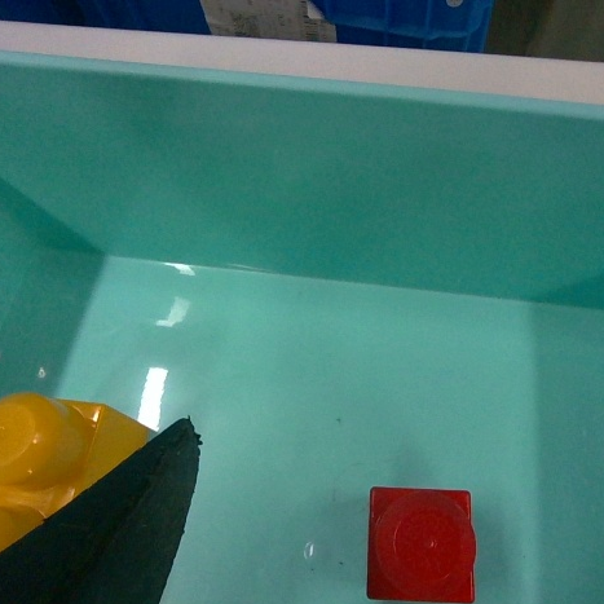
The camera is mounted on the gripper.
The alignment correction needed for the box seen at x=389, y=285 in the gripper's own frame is 0.1 centimetres right and 3.0 centimetres down.
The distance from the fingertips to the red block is 5.0 centimetres.
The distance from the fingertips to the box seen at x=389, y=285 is 13.6 centimetres.
